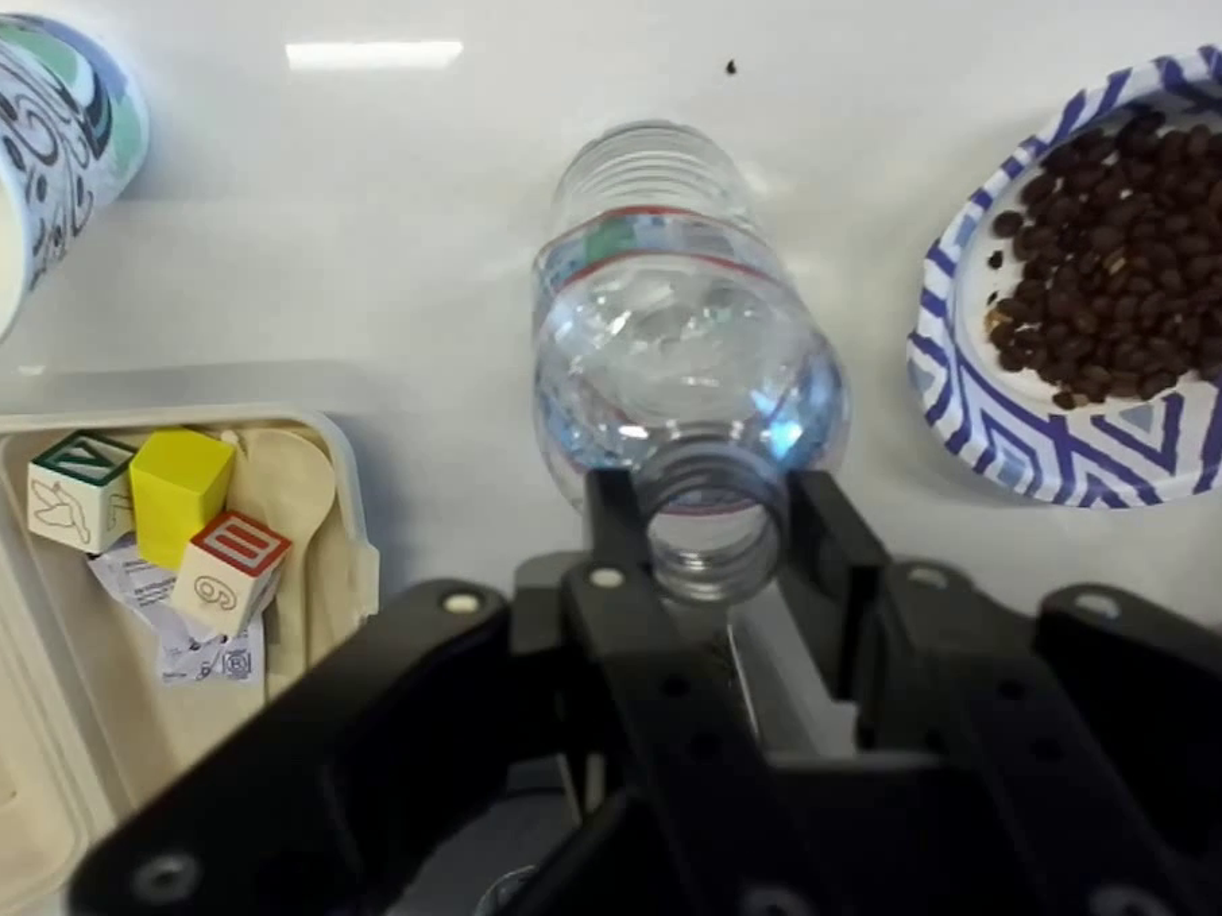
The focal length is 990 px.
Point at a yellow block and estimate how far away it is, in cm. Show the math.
Pixel: (178, 472)
Endpoints: (131, 490), (223, 508)
Size in pixels = sqrt((223 - 131)**2 + (508 - 490)**2) = 94 px
Real size ~ 3.2 cm
Distance = focal length * real size / size in pixels = 990 * 3.2 / 94 = 33.7 cm
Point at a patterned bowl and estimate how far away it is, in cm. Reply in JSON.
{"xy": [1126, 452], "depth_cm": 33.6}
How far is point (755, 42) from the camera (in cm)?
30.1
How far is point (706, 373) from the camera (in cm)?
18.6
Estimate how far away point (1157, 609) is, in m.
0.12
